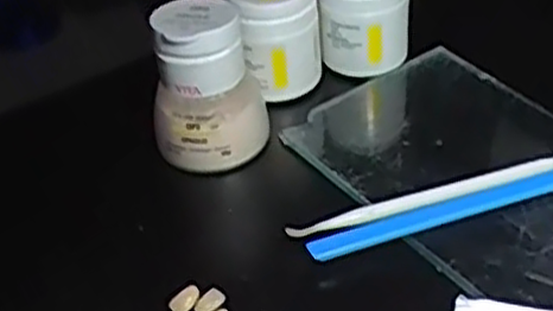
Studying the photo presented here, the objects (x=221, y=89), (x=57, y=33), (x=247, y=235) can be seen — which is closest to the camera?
(x=221, y=89)

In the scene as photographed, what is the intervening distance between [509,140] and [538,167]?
0.129 ft

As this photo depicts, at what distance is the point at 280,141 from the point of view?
15.11 inches

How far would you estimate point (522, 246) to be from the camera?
0.32 m

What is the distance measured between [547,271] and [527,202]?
0.03 m

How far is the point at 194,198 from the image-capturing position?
39.4 cm

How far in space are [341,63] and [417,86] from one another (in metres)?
0.04

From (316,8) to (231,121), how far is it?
73mm

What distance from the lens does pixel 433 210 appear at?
0.33 m

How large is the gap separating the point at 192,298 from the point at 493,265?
110mm

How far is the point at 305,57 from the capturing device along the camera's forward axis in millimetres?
396

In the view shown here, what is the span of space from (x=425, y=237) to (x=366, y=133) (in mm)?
122

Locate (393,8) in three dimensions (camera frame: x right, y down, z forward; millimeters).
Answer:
(54, -67, 393)

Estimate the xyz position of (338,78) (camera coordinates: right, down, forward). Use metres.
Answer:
(0.030, -0.037, 0.418)

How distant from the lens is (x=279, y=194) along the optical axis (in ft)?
1.29

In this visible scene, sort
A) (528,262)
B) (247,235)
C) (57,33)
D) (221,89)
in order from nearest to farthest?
(528,262) < (221,89) < (247,235) < (57,33)

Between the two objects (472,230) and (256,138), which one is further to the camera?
(256,138)

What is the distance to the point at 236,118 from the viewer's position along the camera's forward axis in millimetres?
356

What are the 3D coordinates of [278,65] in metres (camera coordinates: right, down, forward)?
(0.001, -0.040, 0.385)

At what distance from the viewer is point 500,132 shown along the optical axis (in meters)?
0.39

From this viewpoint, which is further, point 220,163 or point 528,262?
point 220,163

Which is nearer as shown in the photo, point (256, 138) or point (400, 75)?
point (256, 138)

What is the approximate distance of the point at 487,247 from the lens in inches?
12.60
